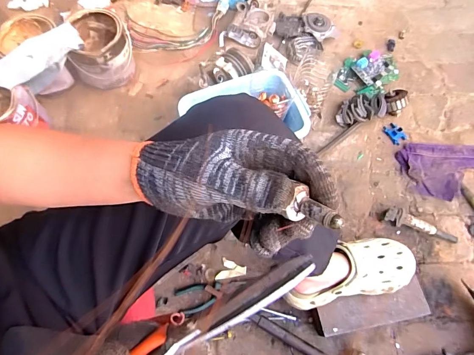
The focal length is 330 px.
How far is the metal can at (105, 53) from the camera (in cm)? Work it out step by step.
Opposite edges: (100, 8), (100, 89)
Actual span ≈ 22.1 cm
Apparent span = 89 - 8 = 81 px
Depth = focal length · actual span / apparent span = 330 · 22.1 / 81 = 90.0 cm
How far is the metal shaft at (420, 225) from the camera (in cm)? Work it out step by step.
Opposite edges: (389, 208), (455, 243)
Actual span ≈ 17.4 cm
Apparent span = √((455 - 389)² + (243 - 208)²) = 75 px
Depth = focal length · actual span / apparent span = 330 · 17.4 / 75 = 76.6 cm
